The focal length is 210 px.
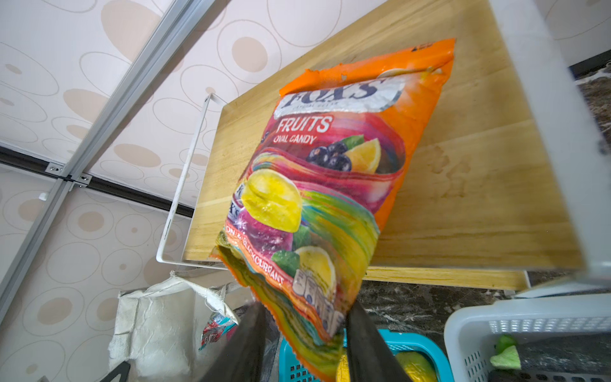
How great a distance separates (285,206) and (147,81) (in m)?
0.399

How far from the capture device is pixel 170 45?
30.1cm

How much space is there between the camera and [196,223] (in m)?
0.243

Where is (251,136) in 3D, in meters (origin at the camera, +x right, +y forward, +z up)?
(-0.060, 0.237, 0.055)

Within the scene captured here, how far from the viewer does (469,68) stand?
11.9 cm

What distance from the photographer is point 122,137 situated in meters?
0.520

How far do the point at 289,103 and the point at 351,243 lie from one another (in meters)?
0.089

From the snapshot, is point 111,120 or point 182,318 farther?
point 182,318

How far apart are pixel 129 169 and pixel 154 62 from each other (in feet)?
1.487

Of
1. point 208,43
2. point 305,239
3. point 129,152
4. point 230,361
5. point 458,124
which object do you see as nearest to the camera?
point 230,361

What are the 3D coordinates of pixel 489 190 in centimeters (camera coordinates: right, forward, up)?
(8.3, 9.6, -0.1)

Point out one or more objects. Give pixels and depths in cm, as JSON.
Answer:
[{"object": "orange candy packet", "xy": [330, 185], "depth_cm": 8.8}]

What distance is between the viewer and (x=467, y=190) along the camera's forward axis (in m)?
0.101

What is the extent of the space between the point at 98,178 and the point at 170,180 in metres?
0.204

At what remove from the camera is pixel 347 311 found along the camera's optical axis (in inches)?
3.31

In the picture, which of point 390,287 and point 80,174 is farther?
point 80,174

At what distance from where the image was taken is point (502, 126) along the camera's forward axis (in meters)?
0.101

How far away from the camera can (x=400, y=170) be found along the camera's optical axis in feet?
0.284
